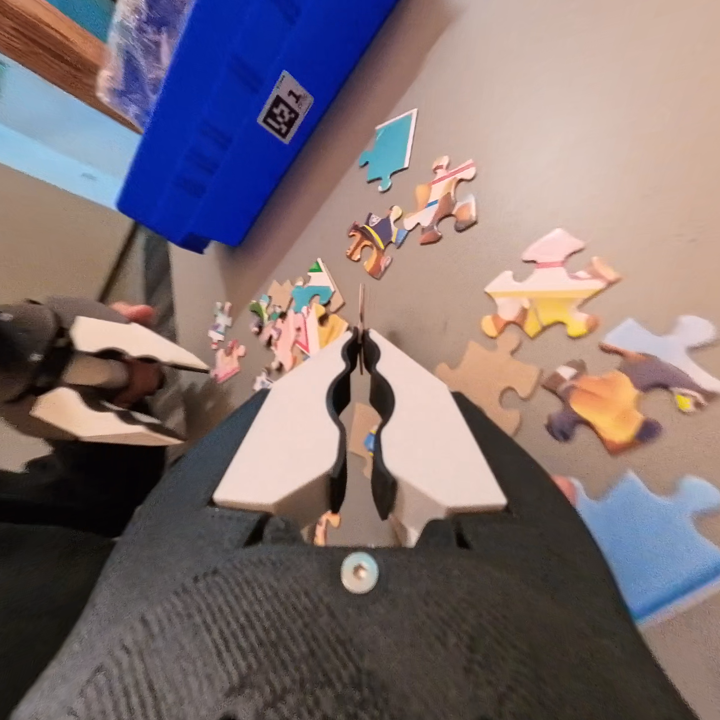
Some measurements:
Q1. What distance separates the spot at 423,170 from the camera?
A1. Approx. 18 centimeters

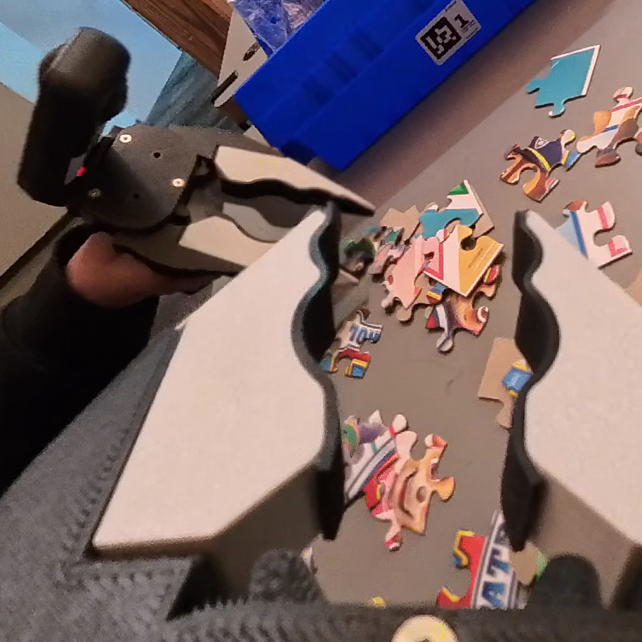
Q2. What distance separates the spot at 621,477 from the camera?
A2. Approx. 7 centimeters

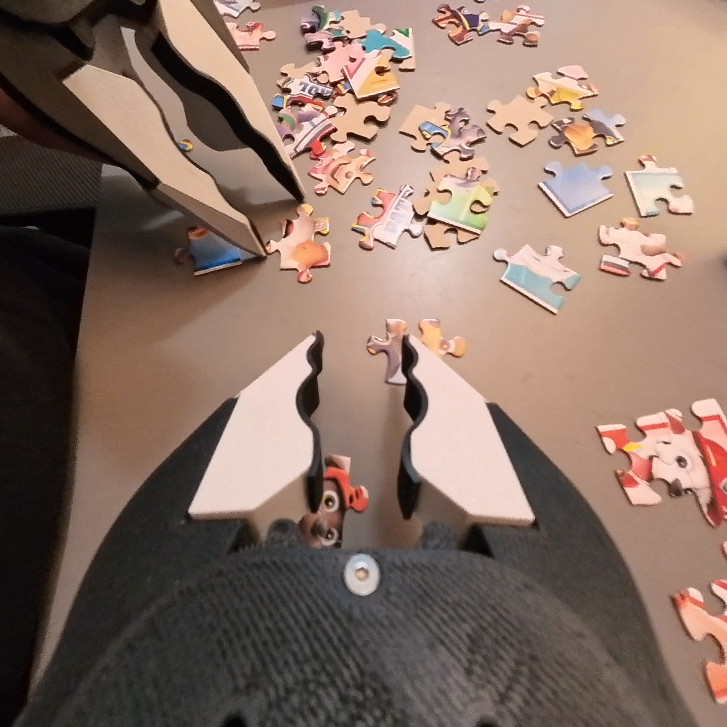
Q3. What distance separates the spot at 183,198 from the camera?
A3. Approx. 15 centimeters

